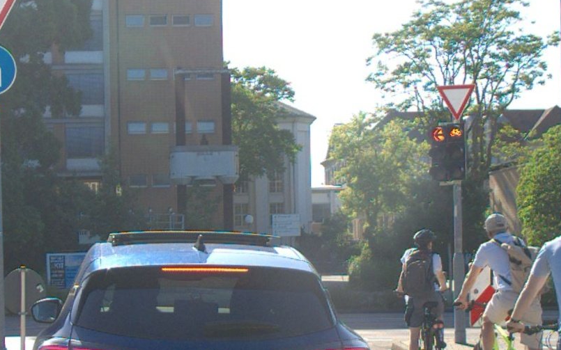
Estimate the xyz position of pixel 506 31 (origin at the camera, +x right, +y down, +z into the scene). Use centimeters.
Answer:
(1422, -859, 7319)

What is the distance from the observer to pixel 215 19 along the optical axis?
8054 centimetres

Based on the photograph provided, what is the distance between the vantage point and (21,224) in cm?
5251

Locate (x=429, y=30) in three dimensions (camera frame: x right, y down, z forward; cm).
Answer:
(953, -882, 7392)

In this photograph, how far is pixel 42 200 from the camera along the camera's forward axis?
58.8m

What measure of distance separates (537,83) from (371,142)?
1342 centimetres

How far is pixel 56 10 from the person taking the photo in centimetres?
5583

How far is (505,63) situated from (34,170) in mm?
27598

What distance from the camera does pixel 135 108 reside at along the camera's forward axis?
79373 millimetres

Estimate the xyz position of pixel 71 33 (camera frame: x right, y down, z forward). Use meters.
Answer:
(-10.38, -6.73, 55.74)

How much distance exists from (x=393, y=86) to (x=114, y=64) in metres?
20.3

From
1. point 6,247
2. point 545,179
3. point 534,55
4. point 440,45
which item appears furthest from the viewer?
point 440,45

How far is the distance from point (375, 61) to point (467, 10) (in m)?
6.11

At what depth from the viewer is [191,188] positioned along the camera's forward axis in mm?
67201

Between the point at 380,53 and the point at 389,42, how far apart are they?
0.86 metres

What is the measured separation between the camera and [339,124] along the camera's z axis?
79.7 meters

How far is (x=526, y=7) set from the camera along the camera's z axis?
71679 millimetres

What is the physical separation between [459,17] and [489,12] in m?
3.95

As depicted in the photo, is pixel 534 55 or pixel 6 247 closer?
pixel 6 247

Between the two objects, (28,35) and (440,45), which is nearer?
(28,35)

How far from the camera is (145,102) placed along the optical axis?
79519mm

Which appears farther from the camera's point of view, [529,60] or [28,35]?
[529,60]

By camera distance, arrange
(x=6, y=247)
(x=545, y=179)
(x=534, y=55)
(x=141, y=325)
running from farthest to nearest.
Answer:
(x=534, y=55)
(x=6, y=247)
(x=545, y=179)
(x=141, y=325)
